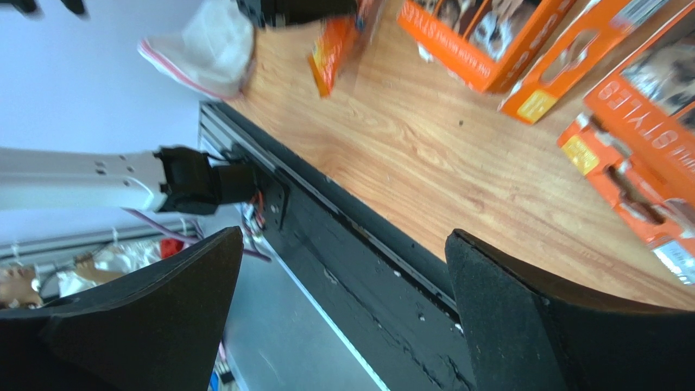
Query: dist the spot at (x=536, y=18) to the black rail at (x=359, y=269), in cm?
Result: Best guess: 26.9 cm.
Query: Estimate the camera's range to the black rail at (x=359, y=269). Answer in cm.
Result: It's roughly 37.2 cm from the lens.
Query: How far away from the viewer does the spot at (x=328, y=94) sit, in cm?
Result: It's roughly 35.7 cm from the lens.
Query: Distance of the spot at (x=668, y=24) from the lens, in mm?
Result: Looks like 148 mm.
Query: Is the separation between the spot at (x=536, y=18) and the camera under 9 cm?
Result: No
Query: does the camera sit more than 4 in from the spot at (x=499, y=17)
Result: Yes
